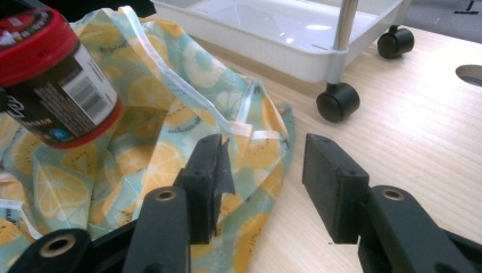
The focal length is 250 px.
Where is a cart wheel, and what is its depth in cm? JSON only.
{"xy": [339, 100], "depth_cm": 24.1}
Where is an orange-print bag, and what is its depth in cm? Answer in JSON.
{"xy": [79, 187], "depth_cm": 18.6}
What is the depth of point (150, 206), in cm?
6.2
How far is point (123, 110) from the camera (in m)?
0.254
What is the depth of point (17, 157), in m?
0.213
